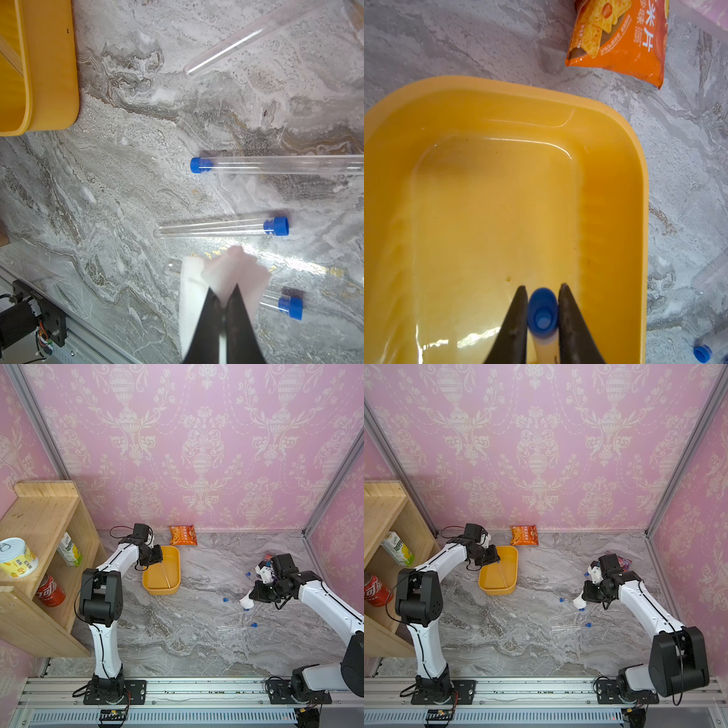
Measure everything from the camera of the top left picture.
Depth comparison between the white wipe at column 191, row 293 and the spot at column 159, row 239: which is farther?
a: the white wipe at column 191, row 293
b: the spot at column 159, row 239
b
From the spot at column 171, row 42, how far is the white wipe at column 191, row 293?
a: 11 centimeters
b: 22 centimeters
b
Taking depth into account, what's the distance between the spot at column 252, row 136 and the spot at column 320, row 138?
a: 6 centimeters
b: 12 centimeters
a
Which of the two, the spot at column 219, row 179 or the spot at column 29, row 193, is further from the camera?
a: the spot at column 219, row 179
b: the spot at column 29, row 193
b
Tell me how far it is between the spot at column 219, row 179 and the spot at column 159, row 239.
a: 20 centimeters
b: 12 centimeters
b
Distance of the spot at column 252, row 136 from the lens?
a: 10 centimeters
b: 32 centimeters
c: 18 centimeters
c
